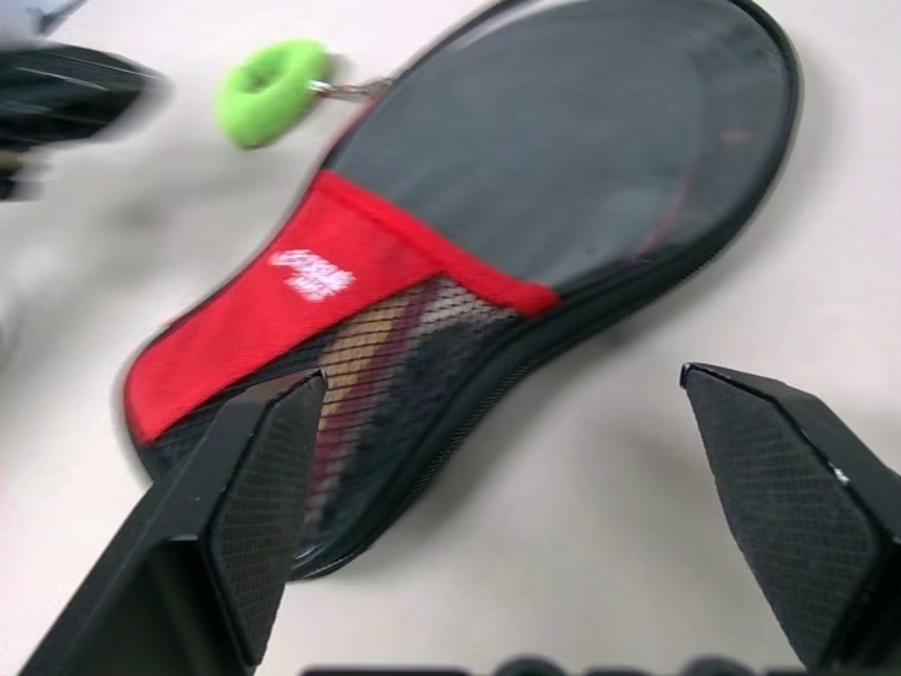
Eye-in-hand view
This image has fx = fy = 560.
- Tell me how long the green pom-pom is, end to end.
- about 74 mm
